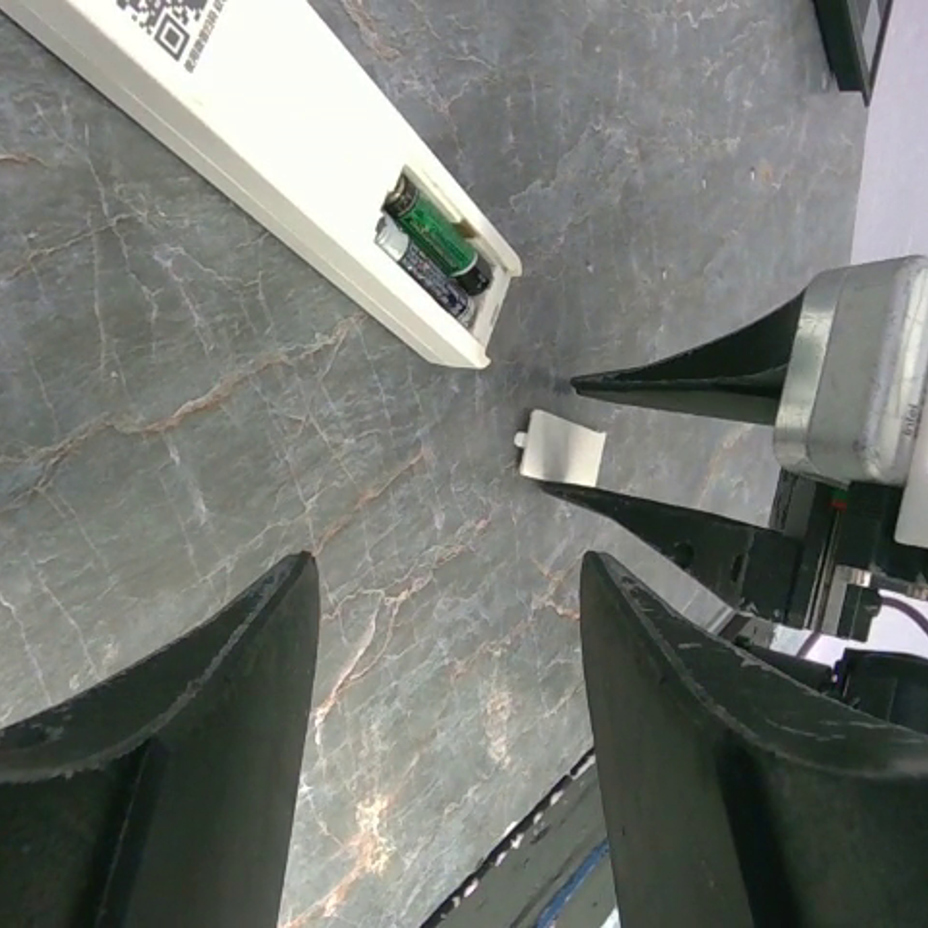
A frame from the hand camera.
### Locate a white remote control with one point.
(265, 157)

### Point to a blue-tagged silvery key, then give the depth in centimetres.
I can't tell, because I don't see any blue-tagged silvery key.

